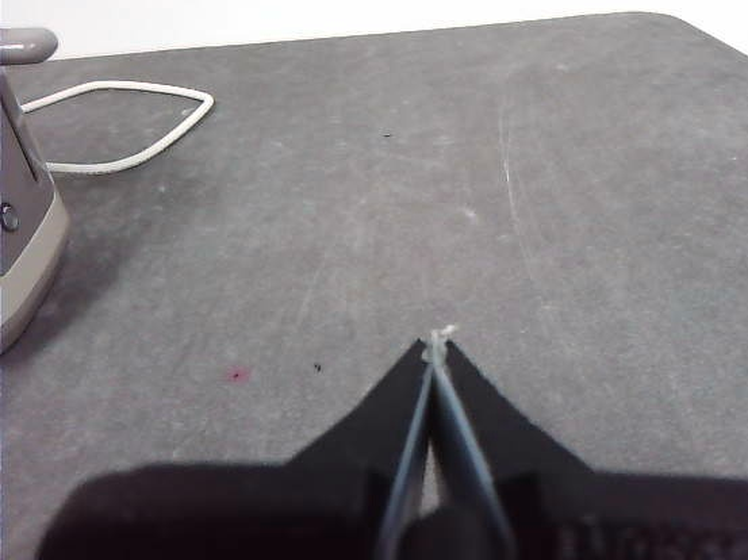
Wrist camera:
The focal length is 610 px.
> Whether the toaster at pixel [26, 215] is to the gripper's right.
no
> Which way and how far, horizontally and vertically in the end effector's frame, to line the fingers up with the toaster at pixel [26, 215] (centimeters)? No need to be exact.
20 cm left; 3 cm down.
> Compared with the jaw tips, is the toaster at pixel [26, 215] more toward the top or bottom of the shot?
Top.
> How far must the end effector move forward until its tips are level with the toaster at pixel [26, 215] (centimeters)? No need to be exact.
17 cm forward.
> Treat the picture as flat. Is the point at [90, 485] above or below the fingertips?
Below.
